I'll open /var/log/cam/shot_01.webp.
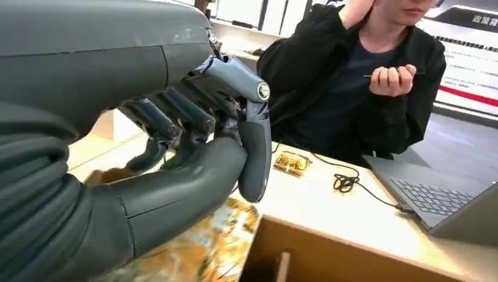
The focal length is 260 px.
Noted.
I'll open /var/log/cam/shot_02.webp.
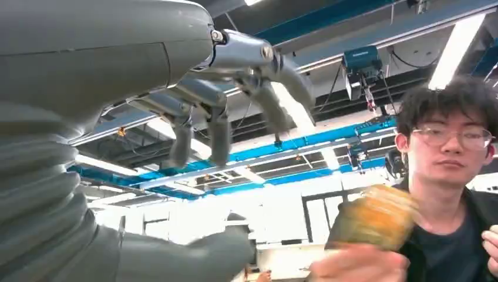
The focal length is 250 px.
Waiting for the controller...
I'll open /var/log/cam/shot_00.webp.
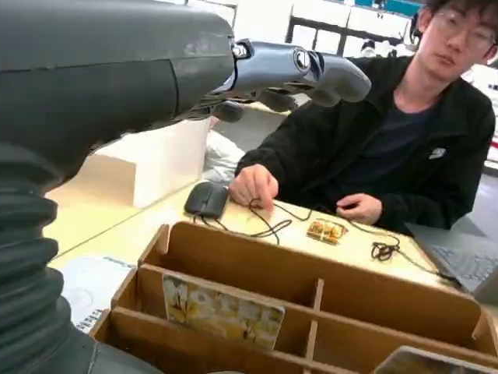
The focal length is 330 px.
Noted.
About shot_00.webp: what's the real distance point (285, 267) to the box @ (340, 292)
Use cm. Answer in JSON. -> {"result_cm": 3.6}
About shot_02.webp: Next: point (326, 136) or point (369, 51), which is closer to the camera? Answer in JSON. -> {"result": "point (369, 51)"}
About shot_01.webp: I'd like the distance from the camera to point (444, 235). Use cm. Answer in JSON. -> {"result_cm": 33.9}
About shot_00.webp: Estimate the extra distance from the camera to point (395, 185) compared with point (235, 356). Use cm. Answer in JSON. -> {"result_cm": 65.4}
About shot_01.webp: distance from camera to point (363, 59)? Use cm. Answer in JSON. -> {"result_cm": 67.5}
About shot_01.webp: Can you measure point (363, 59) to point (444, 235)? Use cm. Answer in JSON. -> {"result_cm": 48.2}
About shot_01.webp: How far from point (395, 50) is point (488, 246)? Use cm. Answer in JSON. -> {"result_cm": 49.2}
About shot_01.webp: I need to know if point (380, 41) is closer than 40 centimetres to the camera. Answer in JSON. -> {"result": false}
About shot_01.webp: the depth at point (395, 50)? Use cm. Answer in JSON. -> {"result_cm": 65.7}
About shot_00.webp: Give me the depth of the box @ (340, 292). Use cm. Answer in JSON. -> {"result_cm": 19.3}
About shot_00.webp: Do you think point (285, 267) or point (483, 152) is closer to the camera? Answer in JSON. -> {"result": "point (285, 267)"}
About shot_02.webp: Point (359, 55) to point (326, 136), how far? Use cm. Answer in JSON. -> {"result_cm": 216.8}
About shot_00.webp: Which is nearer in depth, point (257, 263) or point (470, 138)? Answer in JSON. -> {"result": "point (257, 263)"}
